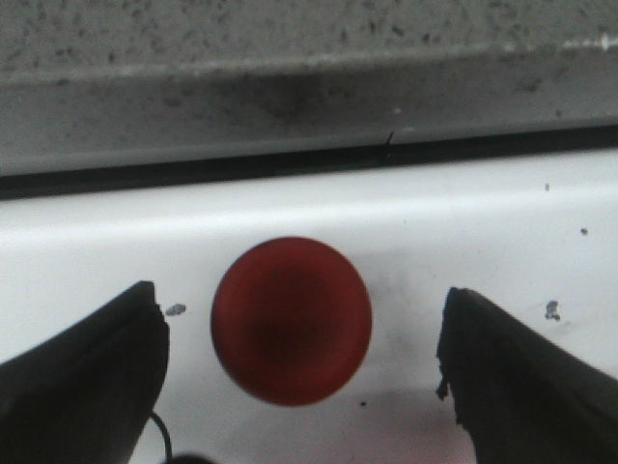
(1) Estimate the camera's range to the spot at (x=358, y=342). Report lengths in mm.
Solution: Roughly 157 mm.
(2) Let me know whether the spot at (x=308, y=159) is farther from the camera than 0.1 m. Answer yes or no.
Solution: Yes
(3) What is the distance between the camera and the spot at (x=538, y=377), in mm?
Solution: 74 mm, roughly.
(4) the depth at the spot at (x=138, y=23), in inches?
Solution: About 4.3 in from the camera.
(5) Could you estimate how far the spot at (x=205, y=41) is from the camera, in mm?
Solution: It's about 109 mm away.
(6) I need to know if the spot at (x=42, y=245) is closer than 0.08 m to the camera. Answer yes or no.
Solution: No
